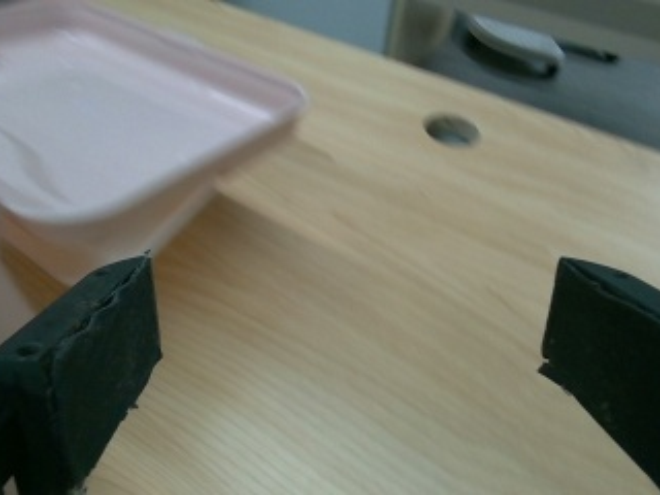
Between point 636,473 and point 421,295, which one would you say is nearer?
point 636,473

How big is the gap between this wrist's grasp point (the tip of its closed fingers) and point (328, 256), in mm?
188

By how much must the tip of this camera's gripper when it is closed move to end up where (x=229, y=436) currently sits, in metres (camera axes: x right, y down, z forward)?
(-0.053, 0.087, 0.106)

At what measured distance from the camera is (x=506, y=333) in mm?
271

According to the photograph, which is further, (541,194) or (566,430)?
(541,194)

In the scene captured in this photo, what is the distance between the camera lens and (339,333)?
262 mm

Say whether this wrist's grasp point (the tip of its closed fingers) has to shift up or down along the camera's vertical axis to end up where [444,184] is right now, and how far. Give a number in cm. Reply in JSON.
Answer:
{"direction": "up", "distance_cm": 5.6}

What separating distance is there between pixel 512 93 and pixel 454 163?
1.365 meters

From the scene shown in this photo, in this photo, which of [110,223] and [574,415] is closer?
[110,223]

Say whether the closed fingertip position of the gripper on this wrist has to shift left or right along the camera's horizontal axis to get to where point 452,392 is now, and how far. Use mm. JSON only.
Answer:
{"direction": "right", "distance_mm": 62}

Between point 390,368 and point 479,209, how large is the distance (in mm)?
155

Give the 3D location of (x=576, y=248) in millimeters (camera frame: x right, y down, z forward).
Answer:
(174, 1, 323)

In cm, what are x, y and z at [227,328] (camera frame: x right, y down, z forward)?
(-5.9, 4.7, 25.8)

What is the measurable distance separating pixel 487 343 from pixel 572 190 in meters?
0.175

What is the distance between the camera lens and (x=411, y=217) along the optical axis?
1.086 ft

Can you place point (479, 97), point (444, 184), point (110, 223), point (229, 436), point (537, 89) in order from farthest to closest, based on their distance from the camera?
1. point (537, 89)
2. point (479, 97)
3. point (444, 184)
4. point (229, 436)
5. point (110, 223)

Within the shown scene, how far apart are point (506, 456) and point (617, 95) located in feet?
5.760

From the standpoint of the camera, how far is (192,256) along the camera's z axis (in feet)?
0.957

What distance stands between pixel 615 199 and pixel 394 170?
6.87 inches

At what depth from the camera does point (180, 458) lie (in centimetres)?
21.0

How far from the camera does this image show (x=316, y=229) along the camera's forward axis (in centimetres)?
31.6

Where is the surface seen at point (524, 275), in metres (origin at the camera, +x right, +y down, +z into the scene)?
(0.129, 0.018, 0.302)

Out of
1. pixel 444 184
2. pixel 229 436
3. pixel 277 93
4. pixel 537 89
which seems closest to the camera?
pixel 229 436

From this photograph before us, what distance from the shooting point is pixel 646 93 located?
1.605m

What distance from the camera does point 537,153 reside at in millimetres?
396

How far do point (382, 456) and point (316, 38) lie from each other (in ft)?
1.532

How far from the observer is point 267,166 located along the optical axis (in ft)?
1.181
